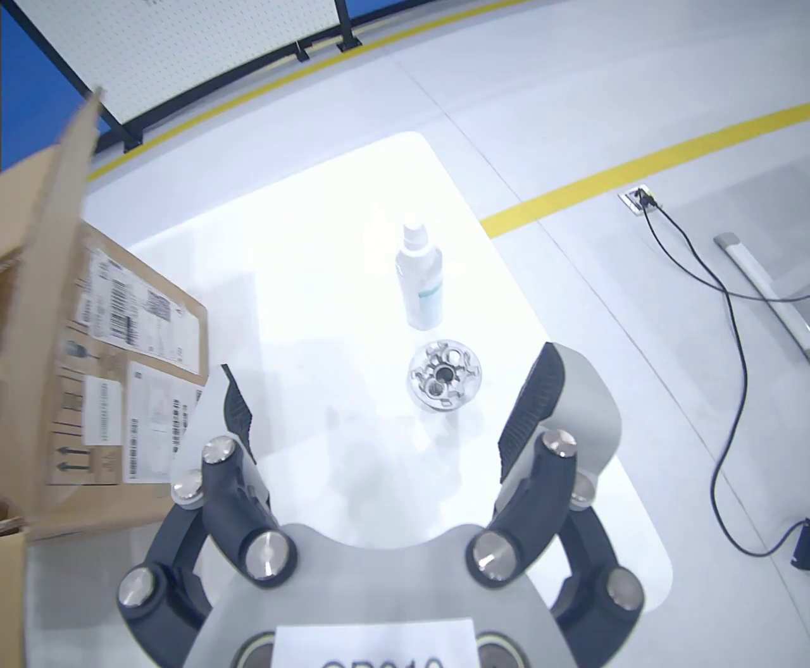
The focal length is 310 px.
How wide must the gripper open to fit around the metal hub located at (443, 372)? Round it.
Roughly 0.06m.
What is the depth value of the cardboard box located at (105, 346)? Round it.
Roughly 0.23m.
